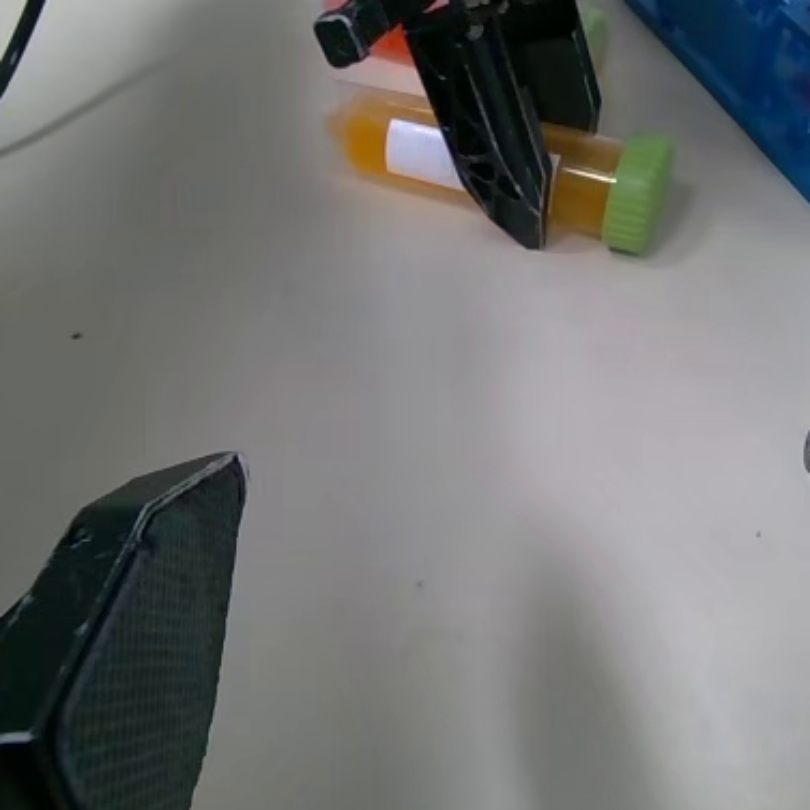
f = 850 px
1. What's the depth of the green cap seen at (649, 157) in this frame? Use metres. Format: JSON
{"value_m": 0.243}
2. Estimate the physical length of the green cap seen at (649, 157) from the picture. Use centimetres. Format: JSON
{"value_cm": 3.5}
